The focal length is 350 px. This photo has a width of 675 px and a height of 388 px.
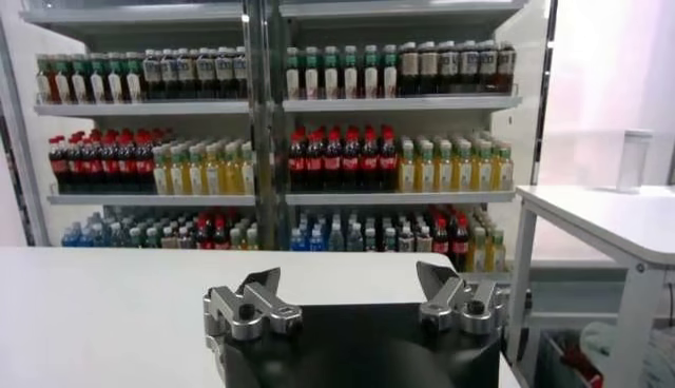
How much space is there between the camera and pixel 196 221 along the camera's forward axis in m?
1.510

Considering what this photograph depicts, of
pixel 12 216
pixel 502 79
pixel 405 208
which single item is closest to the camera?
pixel 502 79

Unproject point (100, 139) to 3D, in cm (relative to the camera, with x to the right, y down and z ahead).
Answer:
(-100.6, -24.4, 144.9)

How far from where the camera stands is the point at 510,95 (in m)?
1.289

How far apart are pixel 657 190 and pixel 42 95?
2.218 meters

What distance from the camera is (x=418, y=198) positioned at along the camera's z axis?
1333 mm

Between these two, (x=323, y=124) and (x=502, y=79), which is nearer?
(x=502, y=79)

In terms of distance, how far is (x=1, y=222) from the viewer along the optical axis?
2.139 metres

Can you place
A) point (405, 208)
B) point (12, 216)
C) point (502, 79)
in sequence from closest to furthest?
point (502, 79) < point (405, 208) < point (12, 216)

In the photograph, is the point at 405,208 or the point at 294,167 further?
the point at 405,208

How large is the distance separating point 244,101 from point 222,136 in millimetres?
378

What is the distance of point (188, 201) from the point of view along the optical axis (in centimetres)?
138.6

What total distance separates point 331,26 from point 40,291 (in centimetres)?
132.8

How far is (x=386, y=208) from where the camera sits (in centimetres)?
159.5

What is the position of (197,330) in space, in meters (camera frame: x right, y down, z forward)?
(-0.183, 0.169, 0.443)

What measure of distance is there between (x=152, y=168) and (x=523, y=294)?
1.481 meters

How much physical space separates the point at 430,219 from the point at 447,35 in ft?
2.681

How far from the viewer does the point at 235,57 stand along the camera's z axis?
1.328 m

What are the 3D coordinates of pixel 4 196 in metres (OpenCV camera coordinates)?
(-2.030, -0.010, 2.094)

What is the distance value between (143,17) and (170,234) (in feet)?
2.739

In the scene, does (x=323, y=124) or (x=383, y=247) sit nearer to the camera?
(x=383, y=247)

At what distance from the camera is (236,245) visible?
4.723 ft

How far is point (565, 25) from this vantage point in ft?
5.230
